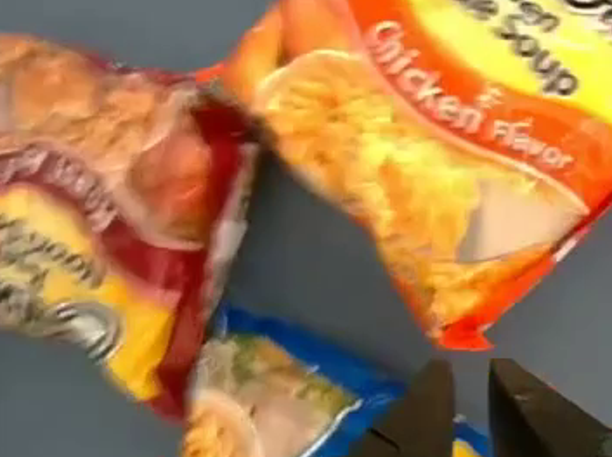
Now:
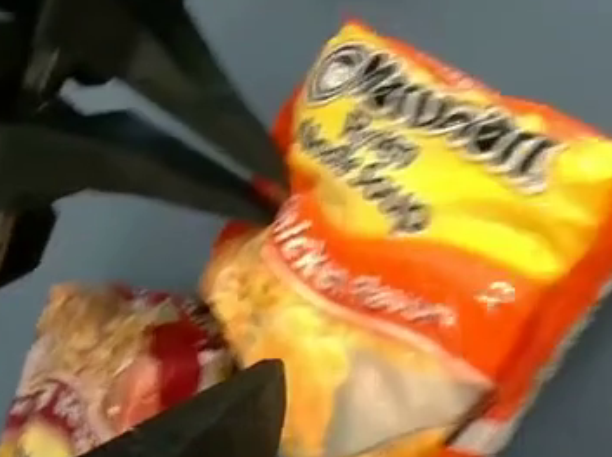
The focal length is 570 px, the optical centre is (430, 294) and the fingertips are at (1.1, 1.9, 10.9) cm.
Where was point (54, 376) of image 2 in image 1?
[39, 142]
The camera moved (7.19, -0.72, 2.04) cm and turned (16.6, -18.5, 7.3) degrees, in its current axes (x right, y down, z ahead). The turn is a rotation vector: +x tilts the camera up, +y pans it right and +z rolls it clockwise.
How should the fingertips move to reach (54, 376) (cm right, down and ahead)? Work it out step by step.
In image 1: (39, 142)
Lens distortion: small
Without the rotation = (39, 142) rotated by (-16.6, 18.5, -7.3) degrees = (269, 353)
Shift in x = 269 - 54 = 215 px
Pixels from centre = 269 - 430 = -161 px
Depth = (focal length * move right - pixels from centre * move ahead) / shift = (570 * 7.19 - (-161) * 2.04) / 215 = (4098.3 - (-328.44)) / 215 = 4426.74 / 215 = 20.6 cm
Right of the camera ~ -13.8 cm
Down from the camera ~ 3.0 cm
Offset = (right, down, depth) - fingertips = (-13.8, 3.0, 20.6) - (1.1, 1.9, 10.9) = (-14.9, 1.1, 9.7) cm
Between the fingers? no
